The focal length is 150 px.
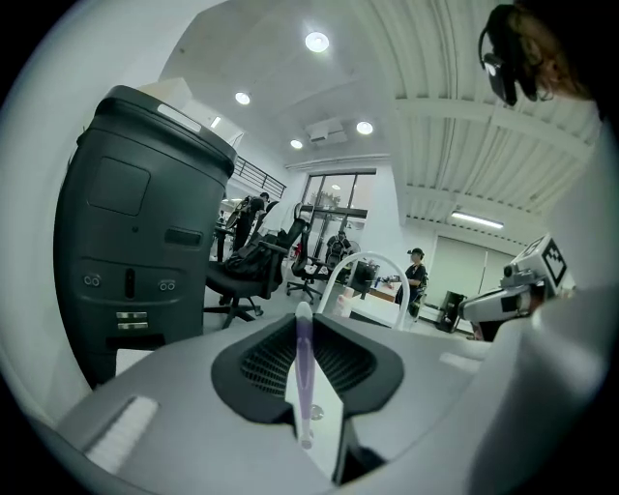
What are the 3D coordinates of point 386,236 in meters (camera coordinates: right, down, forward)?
(2.517, -0.269, 4.215)

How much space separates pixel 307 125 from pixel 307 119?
285 millimetres

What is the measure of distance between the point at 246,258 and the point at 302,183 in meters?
6.29

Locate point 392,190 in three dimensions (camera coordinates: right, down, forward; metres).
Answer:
(2.882, -1.810, 4.294)

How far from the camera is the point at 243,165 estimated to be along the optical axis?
5211 millimetres

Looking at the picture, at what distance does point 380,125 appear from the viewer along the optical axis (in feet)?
11.48

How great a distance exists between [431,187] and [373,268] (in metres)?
2.47

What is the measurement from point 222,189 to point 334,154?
6.16 meters

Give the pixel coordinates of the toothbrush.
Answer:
(305, 378)

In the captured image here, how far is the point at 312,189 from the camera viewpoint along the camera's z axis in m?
6.45

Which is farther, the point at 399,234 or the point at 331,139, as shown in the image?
the point at 331,139

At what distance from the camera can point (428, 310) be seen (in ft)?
10.87

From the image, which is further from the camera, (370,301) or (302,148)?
(302,148)

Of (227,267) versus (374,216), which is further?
(374,216)

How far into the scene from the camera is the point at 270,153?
599.5 centimetres

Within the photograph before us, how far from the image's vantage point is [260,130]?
5.08 m

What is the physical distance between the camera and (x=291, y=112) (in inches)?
159.50

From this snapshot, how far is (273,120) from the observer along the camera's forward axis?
455.1 centimetres
